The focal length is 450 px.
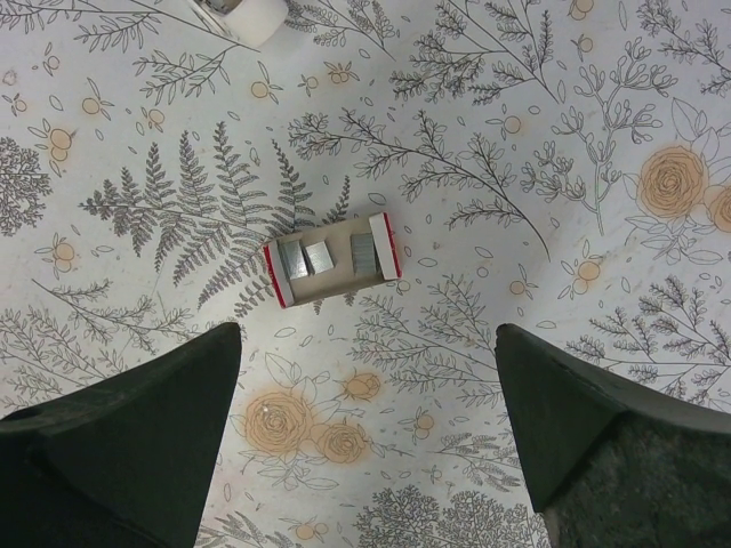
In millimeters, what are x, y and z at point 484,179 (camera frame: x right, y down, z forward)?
(63, -54, 244)

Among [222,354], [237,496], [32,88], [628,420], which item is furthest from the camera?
[237,496]

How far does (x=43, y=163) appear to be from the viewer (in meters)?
0.235

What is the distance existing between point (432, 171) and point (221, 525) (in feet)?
0.830

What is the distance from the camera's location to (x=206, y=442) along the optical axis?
0.388 ft

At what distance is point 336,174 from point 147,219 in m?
0.106

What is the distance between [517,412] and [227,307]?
0.583 feet

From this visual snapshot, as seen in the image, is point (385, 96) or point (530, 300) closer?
point (385, 96)

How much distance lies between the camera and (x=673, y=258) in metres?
0.255

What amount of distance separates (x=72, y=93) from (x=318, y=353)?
189mm

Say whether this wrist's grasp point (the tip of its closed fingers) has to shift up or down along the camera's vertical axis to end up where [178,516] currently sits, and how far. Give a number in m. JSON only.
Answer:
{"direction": "down", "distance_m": 0.036}

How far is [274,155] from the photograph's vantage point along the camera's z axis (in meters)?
0.238

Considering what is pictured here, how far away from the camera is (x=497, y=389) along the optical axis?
268 millimetres

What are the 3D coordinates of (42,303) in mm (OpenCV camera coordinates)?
(-185, 14, 250)

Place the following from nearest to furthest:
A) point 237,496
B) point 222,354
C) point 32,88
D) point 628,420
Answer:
point 628,420 < point 222,354 < point 32,88 < point 237,496

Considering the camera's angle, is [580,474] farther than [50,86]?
No

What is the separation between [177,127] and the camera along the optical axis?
23.4 centimetres

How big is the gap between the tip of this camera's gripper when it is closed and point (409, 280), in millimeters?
108

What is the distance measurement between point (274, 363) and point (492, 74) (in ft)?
0.654

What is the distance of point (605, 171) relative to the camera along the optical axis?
245mm

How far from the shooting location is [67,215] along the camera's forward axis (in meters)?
0.241

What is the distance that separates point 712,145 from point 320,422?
27.2cm

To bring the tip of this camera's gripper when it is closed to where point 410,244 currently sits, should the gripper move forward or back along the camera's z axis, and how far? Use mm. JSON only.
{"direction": "forward", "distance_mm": 100}

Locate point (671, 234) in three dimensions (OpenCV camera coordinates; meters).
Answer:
(0.172, -0.025, 0.253)

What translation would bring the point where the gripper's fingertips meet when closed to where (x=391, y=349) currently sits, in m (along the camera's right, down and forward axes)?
(0.013, 0.023, 0.112)

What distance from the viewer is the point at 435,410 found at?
0.885 feet

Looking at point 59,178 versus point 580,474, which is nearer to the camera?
point 580,474
